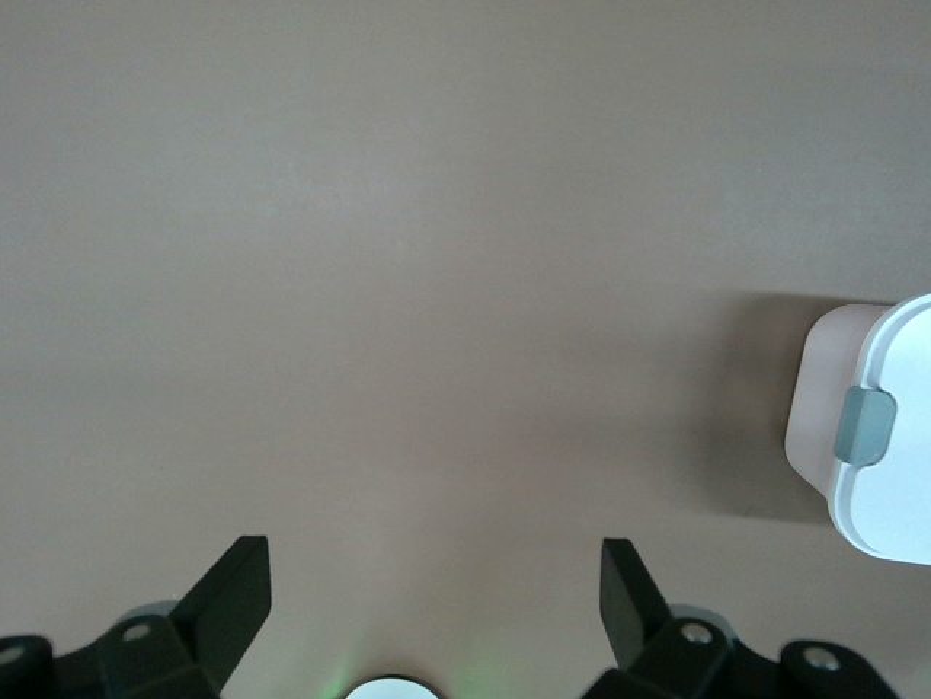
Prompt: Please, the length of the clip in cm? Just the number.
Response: 6.9

